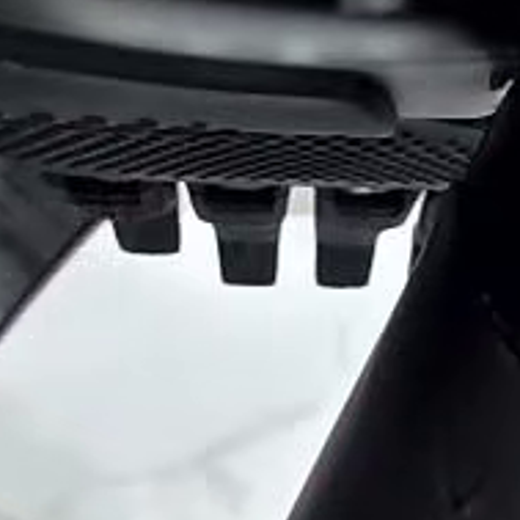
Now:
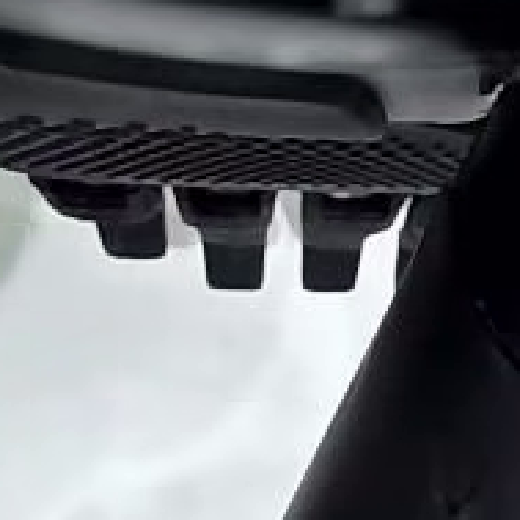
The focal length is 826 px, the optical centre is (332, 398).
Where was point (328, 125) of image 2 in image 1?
on the gripper
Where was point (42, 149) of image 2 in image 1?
on the gripper
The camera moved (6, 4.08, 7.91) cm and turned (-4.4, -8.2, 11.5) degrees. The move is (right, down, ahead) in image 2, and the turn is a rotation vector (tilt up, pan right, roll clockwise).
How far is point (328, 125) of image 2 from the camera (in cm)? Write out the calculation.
Same point in image 1: it moves with the camera, so can't triangulate
Depth by eye ~ 6.0 cm
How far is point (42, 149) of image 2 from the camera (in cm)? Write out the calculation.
Same point in image 1: it moves with the camera, so can't triangulate
Depth by eye ~ 7.4 cm
